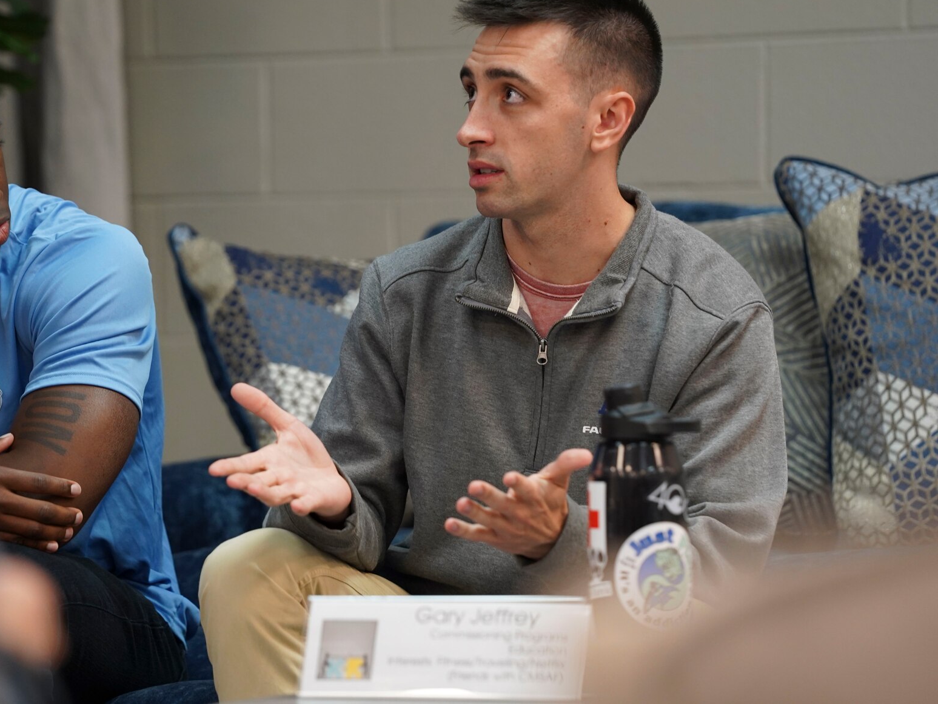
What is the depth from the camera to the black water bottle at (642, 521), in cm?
353.5
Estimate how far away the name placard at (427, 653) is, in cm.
337.6
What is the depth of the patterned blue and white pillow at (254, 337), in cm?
547.9
